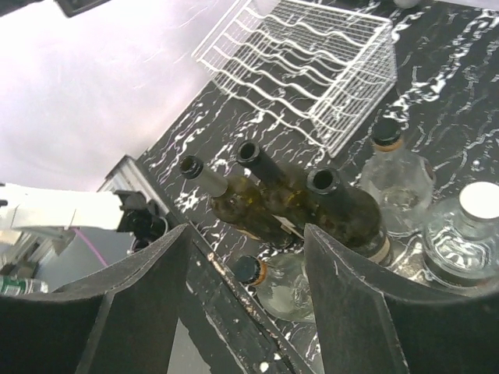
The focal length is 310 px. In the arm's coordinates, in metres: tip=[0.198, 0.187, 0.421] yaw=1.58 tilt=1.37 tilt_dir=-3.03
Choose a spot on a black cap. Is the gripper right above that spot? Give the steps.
Black cap: pixel (246, 268)
Spot straight below the gripper: (367, 310)
Offset right in the picture ≈ -0.079 m
Offset up in the picture ≈ 0.022 m
Picture right, in the arm's axes = (cos(yaw), sin(yaw)) = (cos(1.58), sin(1.58)) = (-0.009, 1.000)
Picture up, in the arm's axes = (-sin(yaw), cos(yaw)) = (-1.000, -0.009)
Move = offset right · picture right + offset up · picture up = -0.079 · (-0.009, 1.000) + 0.022 · (-1.000, -0.009) = (-0.021, -0.079) m
Goal = tip + move = (0.198, 0.187) + (-0.021, -0.079) = (0.177, 0.108) m
Length of the move = √((-0.021)² + (-0.079)²) = 0.082 m
Lined up (within 0.02 m)? 0.082 ≥ 0.02, so no
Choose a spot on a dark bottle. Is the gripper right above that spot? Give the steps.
Dark bottle: pixel (283, 181)
Spot straight below the gripper: (367, 310)
Offset right in the picture ≈ -0.046 m
Offset up in the picture ≈ 0.130 m
Picture right, in the arm's axes = (cos(yaw), sin(yaw)) = (cos(1.58), sin(1.58)) = (-0.009, 1.000)
Picture up, in the arm's axes = (-sin(yaw), cos(yaw)) = (-1.000, -0.009)
Move = offset right · picture right + offset up · picture up = -0.046 · (-0.009, 1.000) + 0.130 · (-1.000, -0.009) = (-0.130, -0.047) m
Goal = tip + move = (0.198, 0.187) + (-0.130, -0.047) = (0.068, 0.140) m
Length of the move = √((-0.130)² + (-0.047)²) = 0.138 m
Lined up (within 0.02 m)? 0.138 ≥ 0.02, so no
